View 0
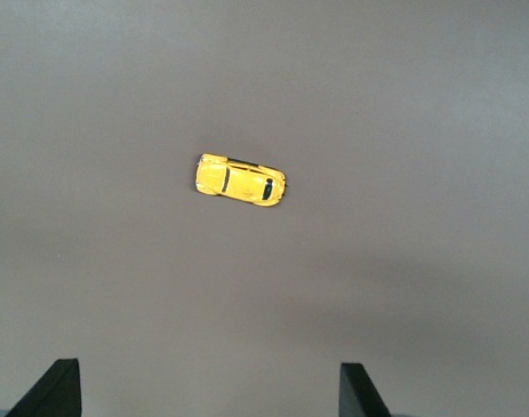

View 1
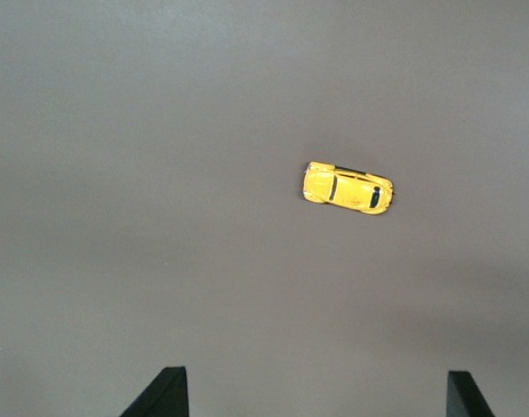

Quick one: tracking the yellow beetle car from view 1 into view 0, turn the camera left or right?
Left.

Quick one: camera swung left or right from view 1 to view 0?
Right.

